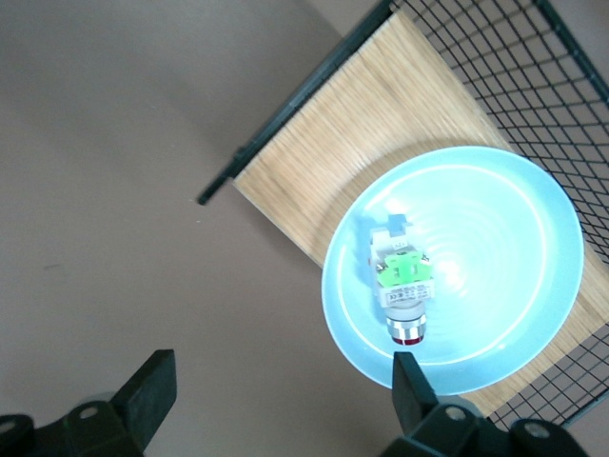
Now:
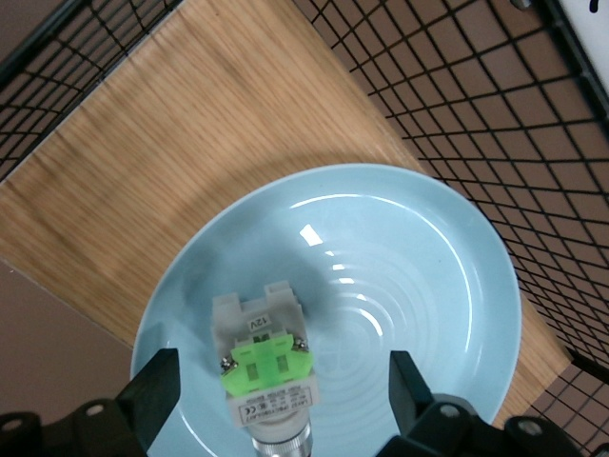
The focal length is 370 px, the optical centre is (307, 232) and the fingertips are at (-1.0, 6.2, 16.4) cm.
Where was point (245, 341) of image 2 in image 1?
[392, 254]
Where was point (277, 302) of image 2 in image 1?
[411, 233]
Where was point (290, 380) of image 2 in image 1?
[418, 280]
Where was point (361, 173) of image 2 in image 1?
[468, 153]
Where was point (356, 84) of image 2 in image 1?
[467, 91]
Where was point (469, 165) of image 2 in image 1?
[547, 147]
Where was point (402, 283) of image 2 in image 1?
[494, 229]
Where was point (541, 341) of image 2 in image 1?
[603, 283]
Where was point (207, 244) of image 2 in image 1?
[368, 197]
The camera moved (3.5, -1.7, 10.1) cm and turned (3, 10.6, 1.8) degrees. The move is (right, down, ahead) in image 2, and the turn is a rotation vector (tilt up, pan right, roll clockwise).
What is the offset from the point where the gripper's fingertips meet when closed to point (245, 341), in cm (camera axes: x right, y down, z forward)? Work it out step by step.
In image 1: (392, 254)
Lens distortion: small
With the camera's turn undone = (392, 254) rotated by (-3, -10.6, -1.8) degrees = (323, 271)
Shift in x = 323 - 245 = 78 px
Pixels from centre = 323 - 307 = 16 px
Depth = (focal length · move right - pixels from centre · move ahead) / shift = (370 · 3.5 - 16 · 10.1) / 78 = (1295 - 161.6) / 78 = 1133.4 / 78 = 14.5 cm
Right of the camera = (x - centre x) · depth / focal length = (245 - 307) · 14.5 / 370 = -2.4 cm
Down from the camera = (y - centre y) · depth / focal length = (341 - 232) · 14.5 / 370 = 4.3 cm
From the fingertips = (right, down, depth) - fingertips = (-2.4, 4.3, 14.5) - (-1.0, 6.2, 16.4) = (-1.4, -1.9, -1.9) cm
If I closed now, would that point be between the fingertips? no
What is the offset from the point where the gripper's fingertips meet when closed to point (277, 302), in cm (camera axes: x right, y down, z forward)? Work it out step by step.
In image 1: (411, 233)
Lens distortion: small
With the camera's turn undone = (411, 233) rotated by (-3, -10.6, -1.8) degrees = (340, 250)
Shift in x = 340 - 277 = 63 px
Pixels from centre = 340 - 307 = 33 px
Depth = (focal length · move right - pixels from centre · move ahead) / shift = (370 · 3.5 - 33 · 10.1) / 63 = (1295 - 333.3) / 63 = 961.7 / 63 = 15.3 cm
Right of the camera = (x - centre x) · depth / focal length = (277 - 307) · 15.3 / 370 = -1.2 cm
Down from the camera = (y - centre y) · depth / focal length = (302 - 232) · 15.3 / 370 = 2.9 cm
From the fingertips = (right, down, depth) - fingertips = (-1.2, 2.9, 15.3) - (-1.0, 6.2, 16.4) = (-0.2, -3.3, -1.1) cm
If I closed now, would that point be between the fingertips? no
